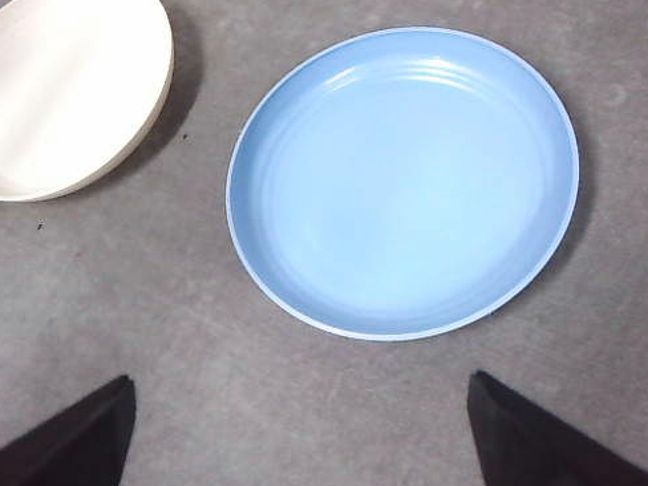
Between the spot at (160, 39) and the spot at (547, 372), the lens is nearest to the spot at (547, 372).
Seen from the camera, the spot at (138, 430) lies at a depth of 0.348 metres.
The range from the camera to the spot at (300, 412) is 0.331 metres.
The camera sees the spot at (235, 152) at a depth of 0.370 metres.
The spot at (312, 149) sits 0.384 metres from the camera.
Going straight from the spot at (138, 430) to the spot at (312, 149) covers 0.202 metres.
Judging by eye, the spot at (369, 222) is 0.359 metres from the camera.
